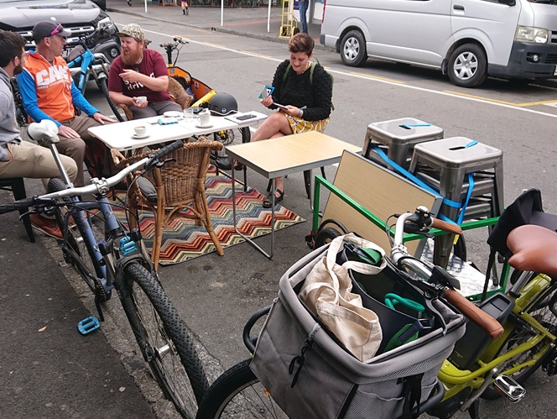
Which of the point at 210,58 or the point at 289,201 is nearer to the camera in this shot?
the point at 289,201

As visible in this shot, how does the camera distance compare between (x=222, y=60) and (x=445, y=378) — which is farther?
(x=222, y=60)

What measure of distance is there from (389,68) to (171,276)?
1011 cm

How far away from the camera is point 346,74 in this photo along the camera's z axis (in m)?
11.7

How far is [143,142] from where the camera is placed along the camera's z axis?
418cm

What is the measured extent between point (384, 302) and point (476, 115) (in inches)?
292

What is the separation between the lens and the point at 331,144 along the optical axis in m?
4.56

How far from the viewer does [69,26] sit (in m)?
7.99

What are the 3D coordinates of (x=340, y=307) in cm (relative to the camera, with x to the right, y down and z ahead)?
(18, 29, 161)

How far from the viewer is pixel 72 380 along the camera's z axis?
9.48 ft

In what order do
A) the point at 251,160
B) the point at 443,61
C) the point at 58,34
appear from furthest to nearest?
the point at 443,61, the point at 58,34, the point at 251,160

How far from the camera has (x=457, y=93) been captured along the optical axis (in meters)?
10.2

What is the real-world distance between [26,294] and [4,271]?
0.40 meters

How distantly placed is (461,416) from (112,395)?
1.83 metres

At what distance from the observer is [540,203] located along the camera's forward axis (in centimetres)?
278

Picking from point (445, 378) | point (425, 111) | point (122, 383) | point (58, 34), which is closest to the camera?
point (445, 378)

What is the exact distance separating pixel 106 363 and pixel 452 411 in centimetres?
185

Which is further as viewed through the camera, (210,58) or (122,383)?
(210,58)

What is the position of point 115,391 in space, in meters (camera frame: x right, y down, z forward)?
(-0.87, 0.98, 2.84)

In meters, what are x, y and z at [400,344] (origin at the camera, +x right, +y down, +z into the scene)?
(0.40, 0.44, 1.78)

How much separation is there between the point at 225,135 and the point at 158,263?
2414 millimetres

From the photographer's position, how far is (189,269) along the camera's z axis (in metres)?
4.09

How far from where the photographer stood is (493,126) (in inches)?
318
